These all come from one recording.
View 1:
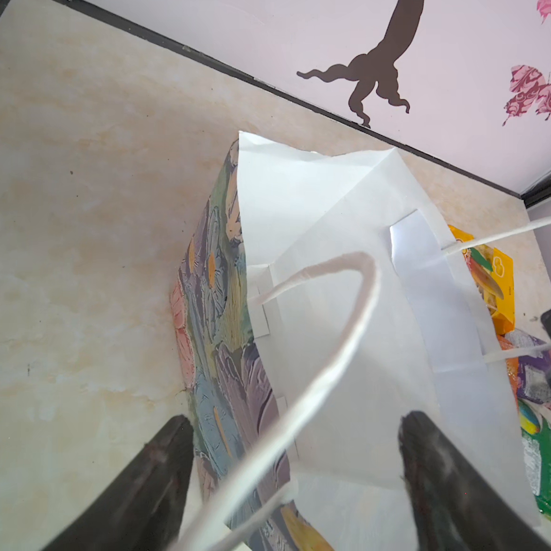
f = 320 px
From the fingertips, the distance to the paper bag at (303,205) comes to five inches.
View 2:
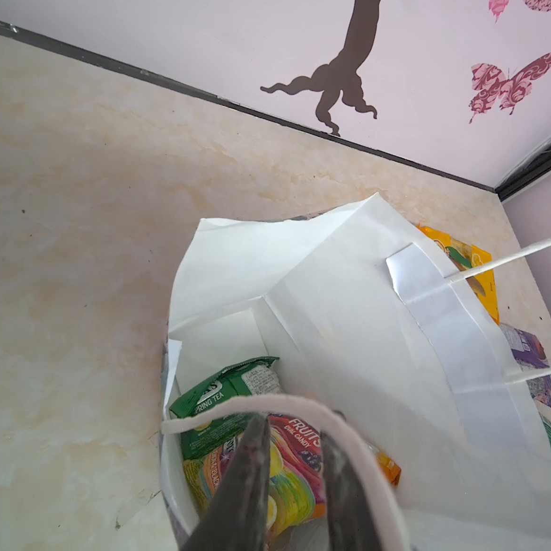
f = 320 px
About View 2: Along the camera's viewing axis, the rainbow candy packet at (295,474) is ten inches out.
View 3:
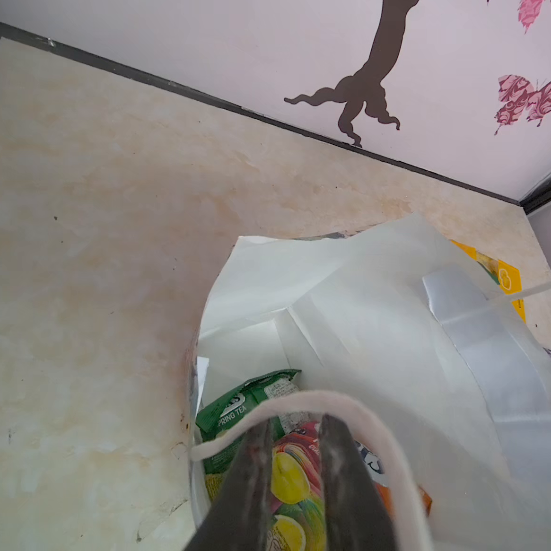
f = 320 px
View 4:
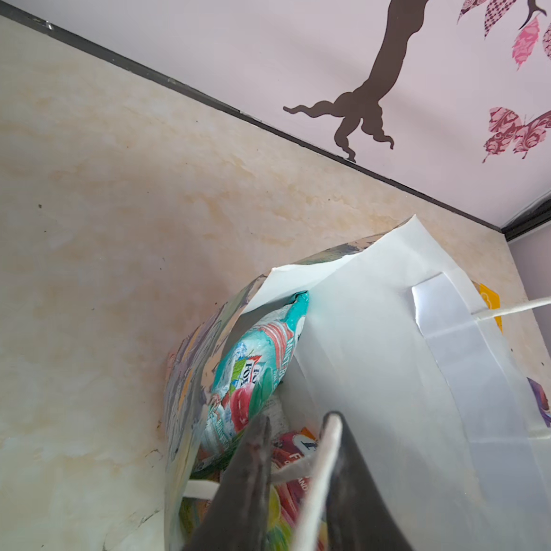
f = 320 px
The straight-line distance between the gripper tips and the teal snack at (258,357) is seven inches.
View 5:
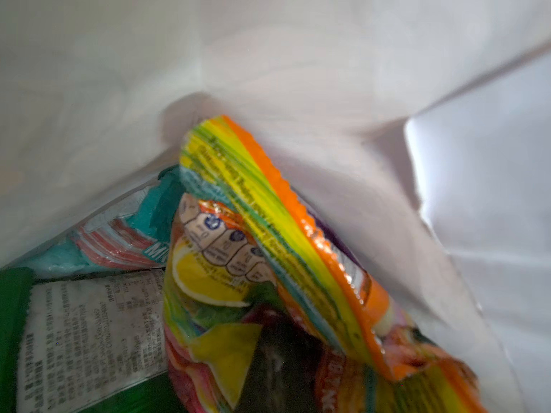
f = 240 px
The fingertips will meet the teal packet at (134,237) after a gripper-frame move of three inches left, one inch up and two inches forward.
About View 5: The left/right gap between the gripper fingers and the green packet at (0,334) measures five inches left.
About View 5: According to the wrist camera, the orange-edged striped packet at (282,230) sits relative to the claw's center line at two inches up.
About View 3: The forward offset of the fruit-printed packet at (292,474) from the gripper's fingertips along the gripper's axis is three inches.
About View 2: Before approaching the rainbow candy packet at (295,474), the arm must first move zero inches right and six inches down.
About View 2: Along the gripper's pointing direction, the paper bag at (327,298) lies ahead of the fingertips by seven inches.
